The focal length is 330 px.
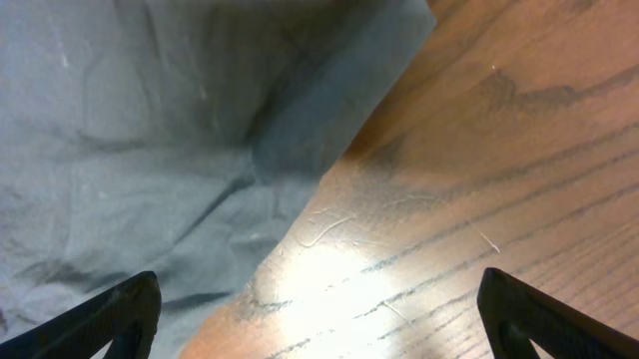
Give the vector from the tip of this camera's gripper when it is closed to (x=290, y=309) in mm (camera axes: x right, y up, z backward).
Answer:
(-14, -37, -82)

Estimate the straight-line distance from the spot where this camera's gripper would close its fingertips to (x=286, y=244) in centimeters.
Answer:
7.9

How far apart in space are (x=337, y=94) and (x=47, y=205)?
171mm

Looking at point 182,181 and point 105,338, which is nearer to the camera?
point 105,338

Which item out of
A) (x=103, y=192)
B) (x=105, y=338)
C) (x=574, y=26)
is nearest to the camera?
(x=105, y=338)

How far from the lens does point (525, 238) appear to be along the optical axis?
0.533 feet

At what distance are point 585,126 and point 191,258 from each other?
21.0 cm

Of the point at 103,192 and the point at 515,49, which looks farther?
the point at 103,192

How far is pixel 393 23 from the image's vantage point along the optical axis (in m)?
0.153

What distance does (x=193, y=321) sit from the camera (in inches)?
7.13

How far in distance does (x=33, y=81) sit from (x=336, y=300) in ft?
0.650

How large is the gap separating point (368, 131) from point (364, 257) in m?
0.066

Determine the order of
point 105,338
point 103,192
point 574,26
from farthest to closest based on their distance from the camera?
point 103,192 > point 574,26 > point 105,338

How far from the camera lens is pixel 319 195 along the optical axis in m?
0.167

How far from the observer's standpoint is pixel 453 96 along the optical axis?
0.156 meters

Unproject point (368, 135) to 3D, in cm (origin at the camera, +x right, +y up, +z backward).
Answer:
(2.6, 2.1, -16.1)

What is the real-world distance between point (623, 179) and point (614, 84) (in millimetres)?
46

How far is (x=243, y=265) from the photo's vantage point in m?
0.175

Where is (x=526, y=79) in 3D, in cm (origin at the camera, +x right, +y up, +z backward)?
(10.0, 4.7, -15.2)

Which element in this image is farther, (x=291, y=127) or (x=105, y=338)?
(x=291, y=127)

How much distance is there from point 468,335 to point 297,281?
0.096 metres

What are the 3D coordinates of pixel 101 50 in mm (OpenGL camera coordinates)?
(-110, 65, -164)

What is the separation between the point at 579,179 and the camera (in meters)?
0.157

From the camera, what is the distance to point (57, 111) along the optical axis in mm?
170

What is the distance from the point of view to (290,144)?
16.3 centimetres

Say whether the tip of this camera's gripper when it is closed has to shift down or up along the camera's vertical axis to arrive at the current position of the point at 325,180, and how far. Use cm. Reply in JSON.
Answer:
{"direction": "up", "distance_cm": 3.3}

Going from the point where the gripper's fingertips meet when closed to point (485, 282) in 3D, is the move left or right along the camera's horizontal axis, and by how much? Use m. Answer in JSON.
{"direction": "right", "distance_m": 0.049}
